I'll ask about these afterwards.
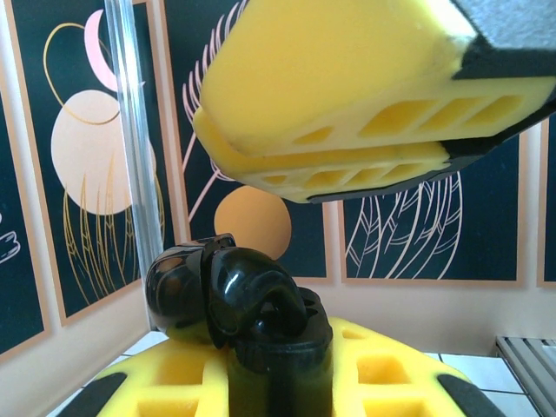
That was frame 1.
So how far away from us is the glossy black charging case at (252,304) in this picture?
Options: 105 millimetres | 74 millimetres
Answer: 74 millimetres
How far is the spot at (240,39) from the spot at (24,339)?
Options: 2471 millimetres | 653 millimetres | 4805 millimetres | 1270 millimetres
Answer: 653 millimetres
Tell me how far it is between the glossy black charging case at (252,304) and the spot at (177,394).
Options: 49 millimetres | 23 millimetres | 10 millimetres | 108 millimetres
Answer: 23 millimetres
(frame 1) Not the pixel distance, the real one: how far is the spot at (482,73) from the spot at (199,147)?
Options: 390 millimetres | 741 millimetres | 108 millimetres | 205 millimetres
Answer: 741 millimetres
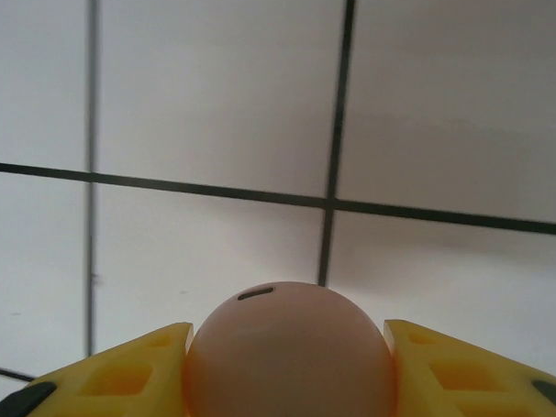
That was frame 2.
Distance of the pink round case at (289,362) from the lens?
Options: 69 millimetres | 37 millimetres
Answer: 69 millimetres
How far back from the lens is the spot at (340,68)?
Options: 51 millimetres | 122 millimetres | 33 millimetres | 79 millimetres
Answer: 122 millimetres
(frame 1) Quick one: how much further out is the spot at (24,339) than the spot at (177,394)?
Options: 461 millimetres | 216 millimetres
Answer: 461 millimetres
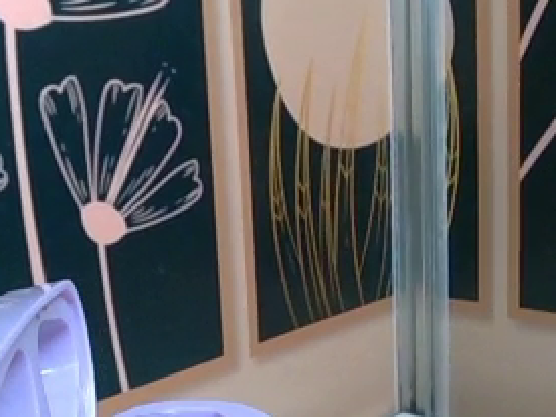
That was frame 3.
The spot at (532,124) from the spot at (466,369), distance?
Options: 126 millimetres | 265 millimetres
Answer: 265 millimetres
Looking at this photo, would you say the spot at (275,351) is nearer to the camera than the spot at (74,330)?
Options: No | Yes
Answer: No
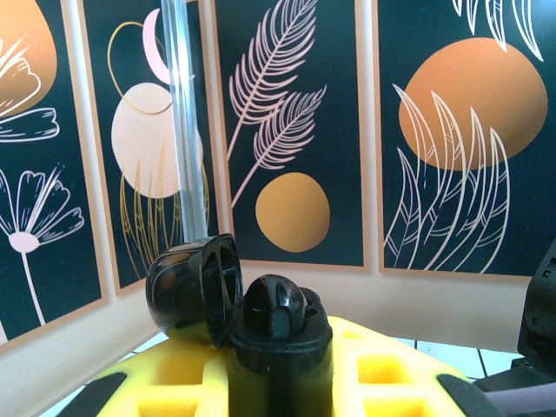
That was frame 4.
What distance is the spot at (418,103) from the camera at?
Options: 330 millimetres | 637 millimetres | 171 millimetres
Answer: 637 millimetres
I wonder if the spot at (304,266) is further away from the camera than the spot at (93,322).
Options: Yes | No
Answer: Yes
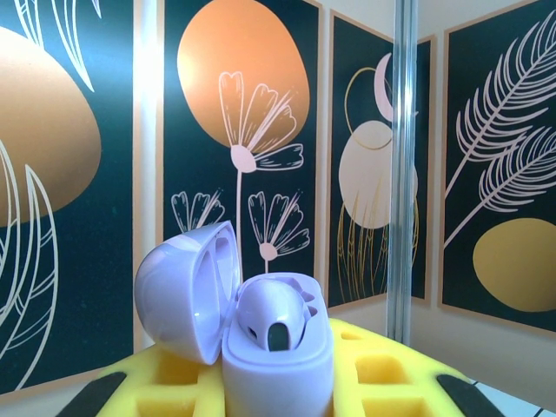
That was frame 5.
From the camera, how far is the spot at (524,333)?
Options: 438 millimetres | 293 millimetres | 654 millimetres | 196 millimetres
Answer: 654 millimetres
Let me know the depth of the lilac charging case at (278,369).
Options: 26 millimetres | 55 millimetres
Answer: 55 millimetres
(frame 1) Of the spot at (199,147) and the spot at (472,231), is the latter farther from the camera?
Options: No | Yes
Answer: No
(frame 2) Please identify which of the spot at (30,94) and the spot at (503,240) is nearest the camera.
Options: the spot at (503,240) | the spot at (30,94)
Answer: the spot at (503,240)
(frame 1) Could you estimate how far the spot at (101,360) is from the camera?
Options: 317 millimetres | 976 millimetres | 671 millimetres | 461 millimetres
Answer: 671 millimetres
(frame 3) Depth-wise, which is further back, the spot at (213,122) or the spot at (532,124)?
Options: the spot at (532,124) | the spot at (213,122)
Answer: the spot at (532,124)
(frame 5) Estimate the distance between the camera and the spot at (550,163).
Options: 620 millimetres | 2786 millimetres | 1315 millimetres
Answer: 620 millimetres
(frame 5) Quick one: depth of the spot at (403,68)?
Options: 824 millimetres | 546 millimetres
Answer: 824 millimetres
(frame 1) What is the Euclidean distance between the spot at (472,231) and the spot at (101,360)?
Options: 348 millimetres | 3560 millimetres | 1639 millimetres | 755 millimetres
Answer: 755 millimetres
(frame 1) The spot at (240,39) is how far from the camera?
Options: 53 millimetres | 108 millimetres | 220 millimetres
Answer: 53 millimetres
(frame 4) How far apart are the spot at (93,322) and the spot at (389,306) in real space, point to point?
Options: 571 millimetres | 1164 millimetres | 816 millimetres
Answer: 571 millimetres
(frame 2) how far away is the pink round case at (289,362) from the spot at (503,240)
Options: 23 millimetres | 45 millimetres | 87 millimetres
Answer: 87 millimetres
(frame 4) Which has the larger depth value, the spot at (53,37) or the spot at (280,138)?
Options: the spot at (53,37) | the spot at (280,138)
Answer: the spot at (280,138)
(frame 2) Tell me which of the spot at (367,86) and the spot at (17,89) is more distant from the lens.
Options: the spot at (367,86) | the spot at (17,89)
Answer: the spot at (17,89)
